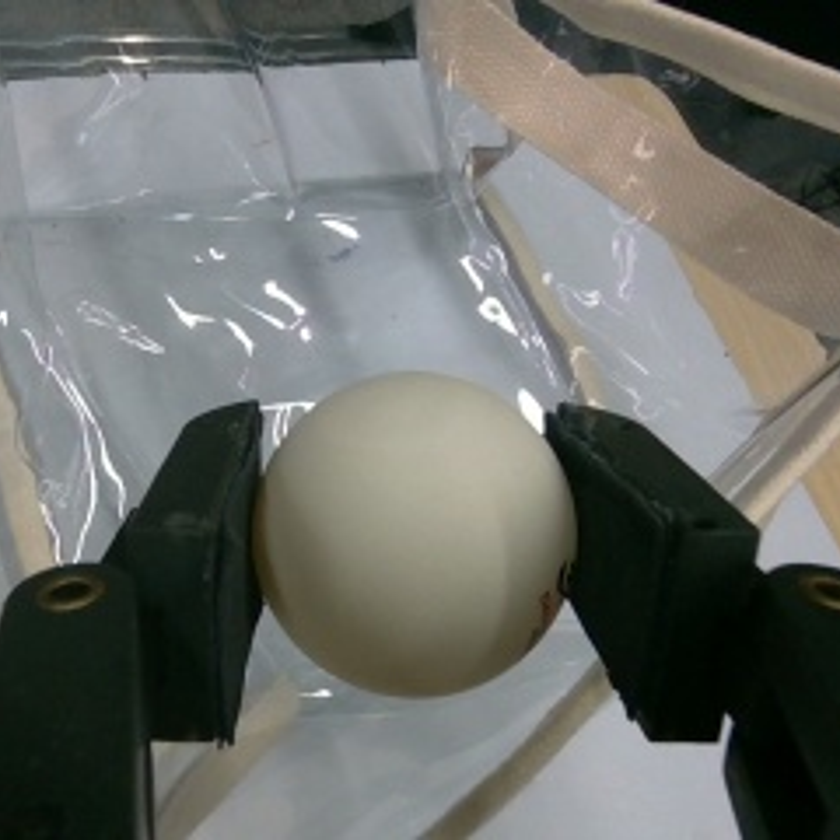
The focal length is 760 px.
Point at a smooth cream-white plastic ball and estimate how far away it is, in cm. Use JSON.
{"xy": [414, 502], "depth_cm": 8.2}
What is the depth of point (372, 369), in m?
0.322
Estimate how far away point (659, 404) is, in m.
0.361
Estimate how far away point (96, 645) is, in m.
0.063
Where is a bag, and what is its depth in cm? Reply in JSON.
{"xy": [120, 239], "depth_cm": 30.8}
